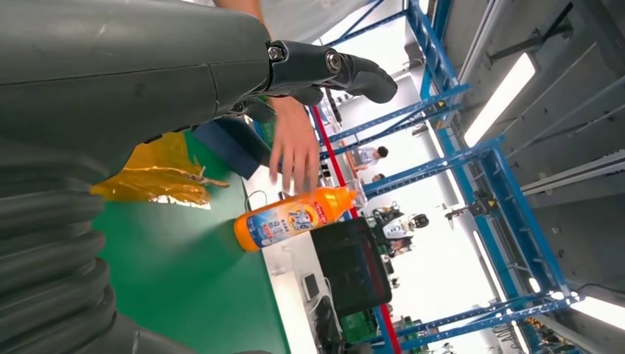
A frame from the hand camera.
<question>Depth reading at the spot at pixel (315, 199) in cm?</question>
<answer>approximately 72.2 centimeters</answer>
<question>In this picture, how far from the camera is the spot at pixel (329, 214) in cm?</question>
<answer>approximately 73.0 centimeters</answer>
<question>How far into the scene is the spot at pixel (323, 220), counting from the camera in cm?</question>
<answer>approximately 73.4 centimeters</answer>
<question>What is the true 3D distance from the spot at pixel (329, 214) to the spot at pixel (323, 220) in cm?</question>
<answer>approximately 1.7 centimeters</answer>
